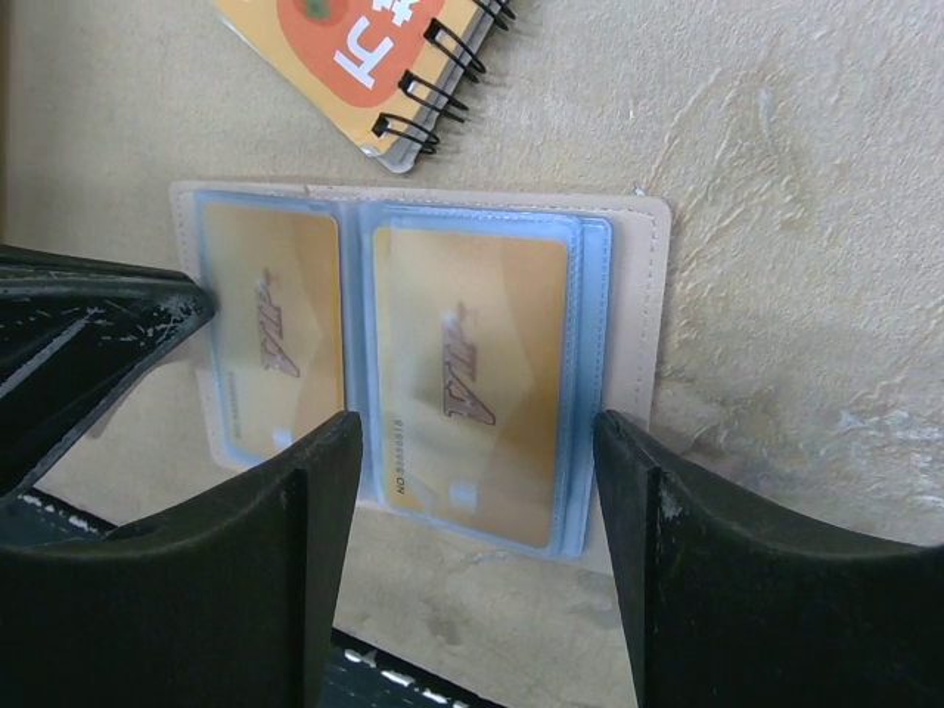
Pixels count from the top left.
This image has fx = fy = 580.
<question>Looking at the gripper, is the spiral notebook at column 381, row 65 off to its left or its right?</question>
<answer>left</answer>
<question>how far do I still have to push forward to be even with the orange-gold card at column 469, row 303
No need to be exact.</question>
<answer>0.03 m</answer>
